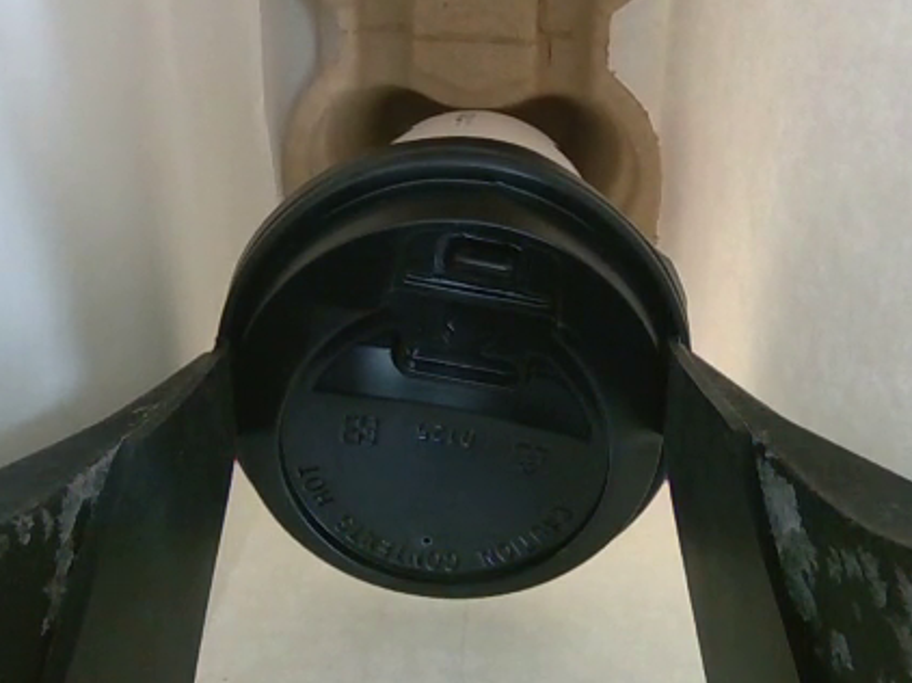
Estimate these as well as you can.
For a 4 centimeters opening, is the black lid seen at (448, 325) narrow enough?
no
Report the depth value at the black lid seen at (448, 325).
14.0 centimeters.
